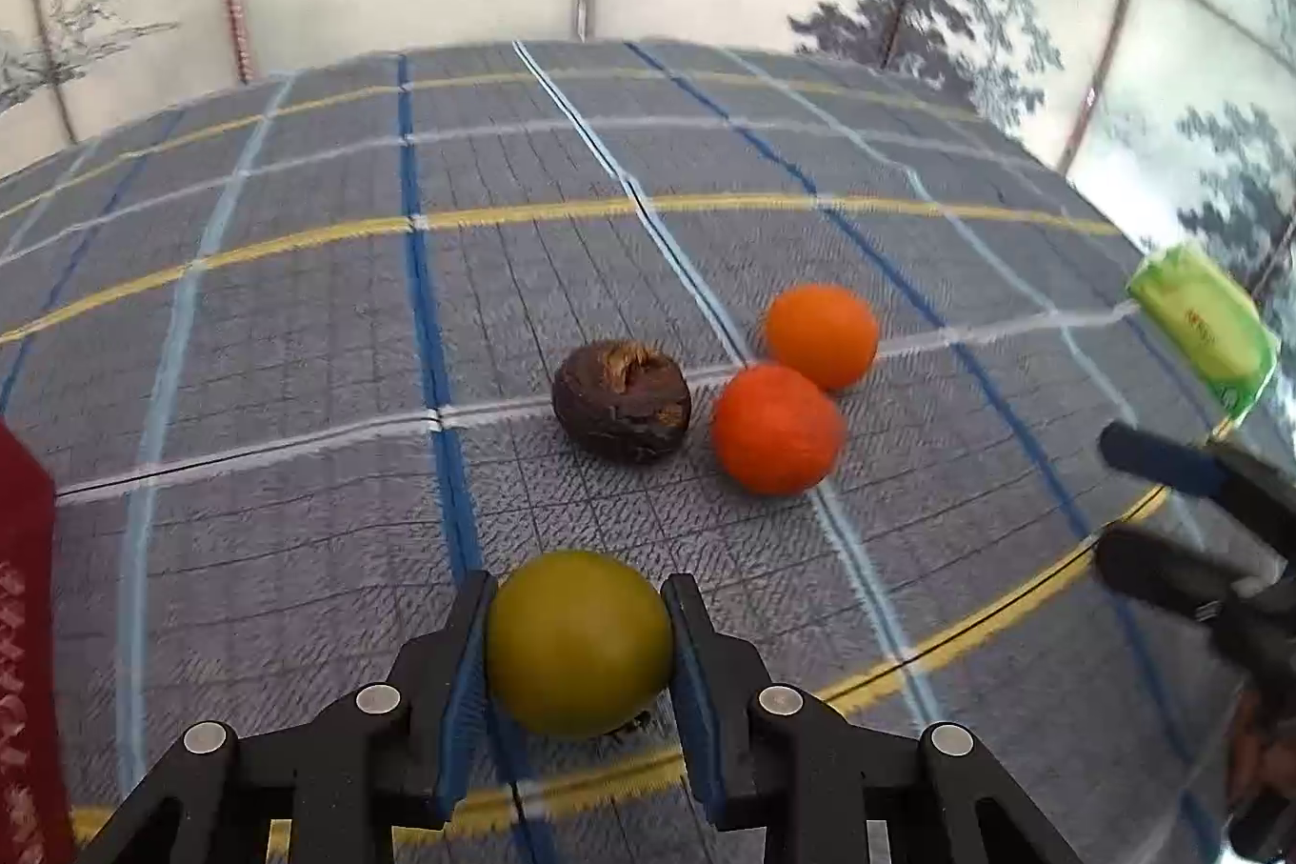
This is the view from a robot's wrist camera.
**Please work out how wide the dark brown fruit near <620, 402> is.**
That'd be about 4 centimetres.

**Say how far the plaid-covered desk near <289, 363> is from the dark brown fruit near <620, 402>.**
That's roughly 12 centimetres.

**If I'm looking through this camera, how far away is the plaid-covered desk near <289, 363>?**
It's 18 centimetres away.

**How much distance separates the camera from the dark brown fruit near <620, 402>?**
About 15 centimetres from the camera.

